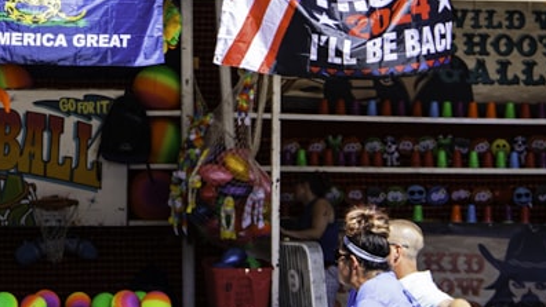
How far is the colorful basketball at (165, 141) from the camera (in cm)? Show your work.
Opposite edges: (165, 117), (165, 164)
Actual size ~ 40.6 cm
Size in pixels = 164 - 117 = 47 px
Focal length ~ 1610 px
Distance from the camera = focal length * actual size / size in pixels = 1610 * 40.6 / 47 = 1390.8 cm
